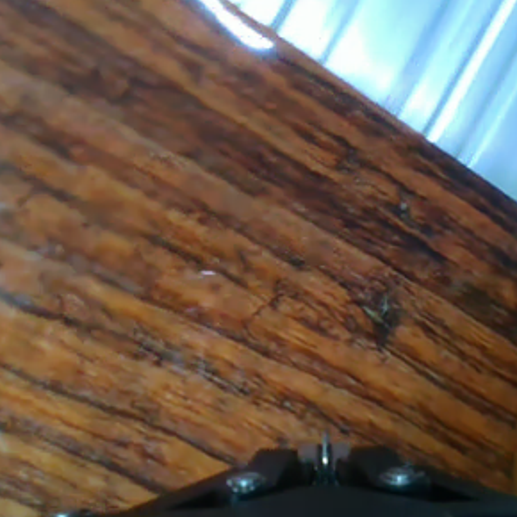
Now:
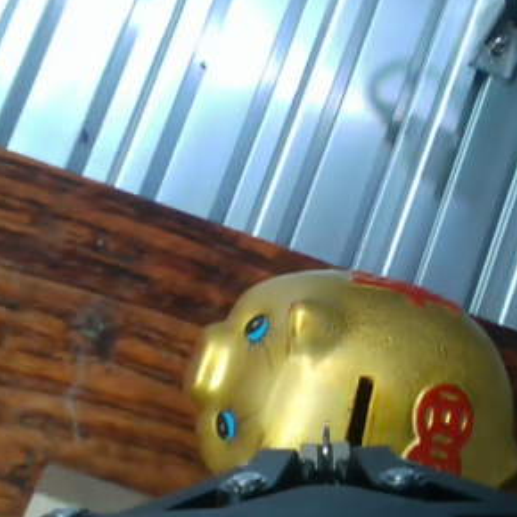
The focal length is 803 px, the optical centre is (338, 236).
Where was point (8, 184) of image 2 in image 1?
[319, 112]
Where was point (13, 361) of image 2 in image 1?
[285, 329]
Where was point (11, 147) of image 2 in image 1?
[331, 63]
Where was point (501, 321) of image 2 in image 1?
out of view
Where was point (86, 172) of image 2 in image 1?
[404, 113]
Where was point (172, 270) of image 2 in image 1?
[471, 253]
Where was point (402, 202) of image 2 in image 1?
out of view
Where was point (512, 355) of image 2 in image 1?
out of view
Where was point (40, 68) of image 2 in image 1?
out of view
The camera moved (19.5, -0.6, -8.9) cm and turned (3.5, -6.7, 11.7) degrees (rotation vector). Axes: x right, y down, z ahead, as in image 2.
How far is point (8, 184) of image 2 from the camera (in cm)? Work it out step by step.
In image 1: (319, 112)
Lens distortion: small
With the camera's turn undone = (319, 112) rotated by (-3.5, 6.7, -11.7) degrees = (393, 158)
Parallax in x = 393 - 8 = 385 px
Pixels from centre = 393 - 338 = 55 px
Depth = (focal length * move right - pixels from centre * move ahead) / parallax = (803 * 19.5 - 55 * (-8.9)) / 385 = (15658.5 - (-489.5)) / 385 = 16148 / 385 = 41.9 cm
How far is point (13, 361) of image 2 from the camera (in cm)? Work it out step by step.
In image 1: (285, 329)
Lens distortion: small
With the camera's turn undone = (285, 329) rotated by (-3.5, 6.7, -11.7) degrees = (404, 378)
Parallax in x = 404 - 13 = 391 px
Pixels from centre = 404 - 338 = 66 px
Depth = (focal length * move right - pixels from centre * move ahead) / parallax = (803 * 19.5 - 66 * (-8.9)) / 391 = (15658.5 - (-587.4)) / 391 = 16245.9 / 391 = 41.5 cm
